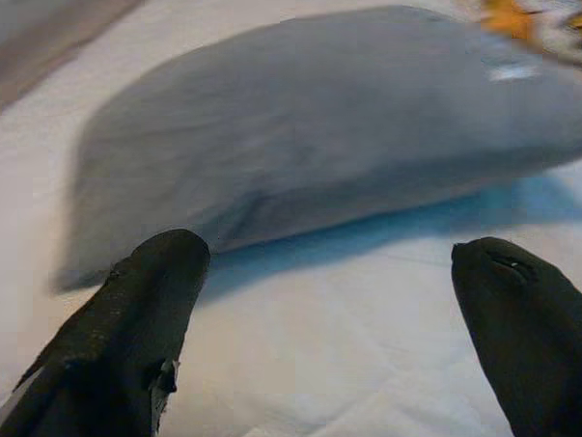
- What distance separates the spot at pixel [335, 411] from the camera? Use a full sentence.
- From the viewpoint of this photo, the spot at pixel [335, 411] is 28.7 centimeters away.
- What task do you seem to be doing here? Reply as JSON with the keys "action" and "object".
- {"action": "pick up or arrange", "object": "grey pillow"}
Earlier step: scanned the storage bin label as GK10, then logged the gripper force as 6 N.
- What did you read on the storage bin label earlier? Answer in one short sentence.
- The storage bin label read GK10.
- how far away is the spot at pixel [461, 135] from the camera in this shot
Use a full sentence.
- The spot at pixel [461, 135] appears at a camera distance of 27.8 centimeters.
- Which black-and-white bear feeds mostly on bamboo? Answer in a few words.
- The giant panda
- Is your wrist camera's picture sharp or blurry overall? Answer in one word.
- Blurry
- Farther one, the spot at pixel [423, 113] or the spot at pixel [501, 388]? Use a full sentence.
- Between the spot at pixel [501, 388] and the spot at pixel [423, 113], the one that lies farther from the camera is the spot at pixel [423, 113].
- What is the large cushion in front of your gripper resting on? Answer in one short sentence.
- It is resting on a white, sheet-like surface.
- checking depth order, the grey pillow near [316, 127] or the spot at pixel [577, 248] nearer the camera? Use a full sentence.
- Looking at the grey pillow near [316, 127] and the spot at pixel [577, 248], what sits nearer the lens is the grey pillow near [316, 127].
